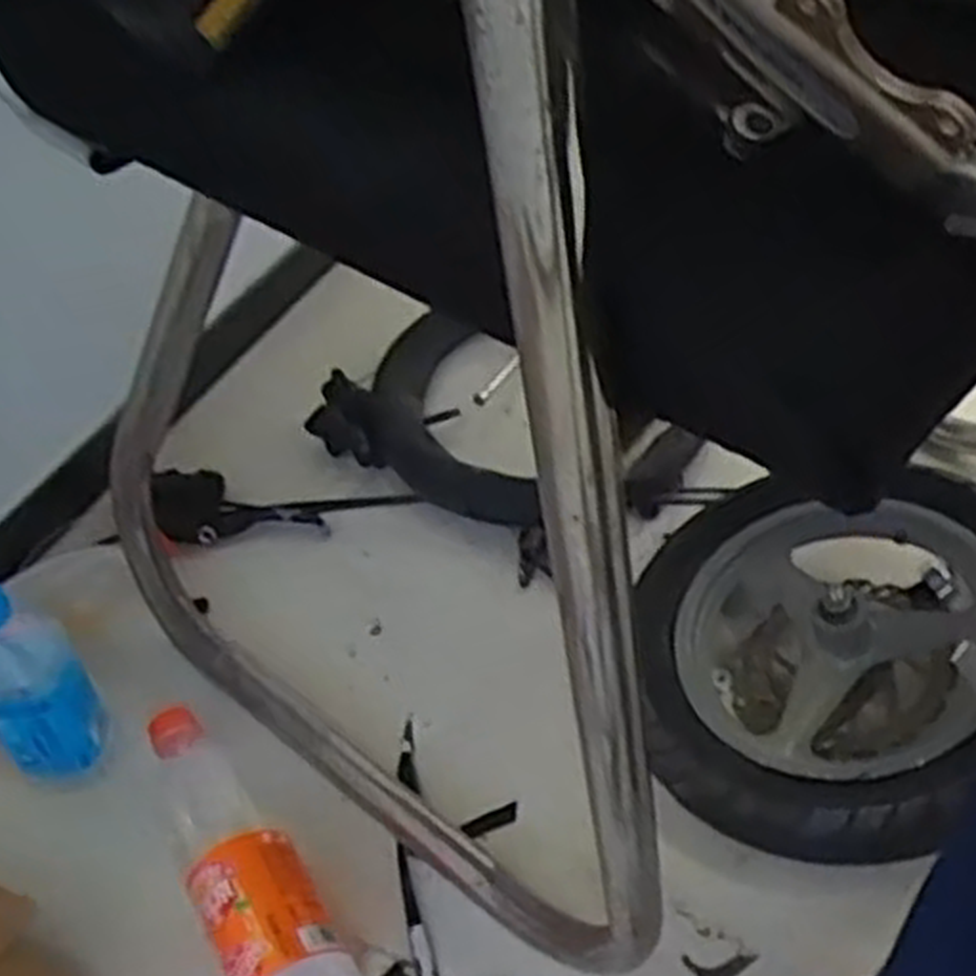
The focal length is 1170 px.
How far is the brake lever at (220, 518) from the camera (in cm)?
90.7
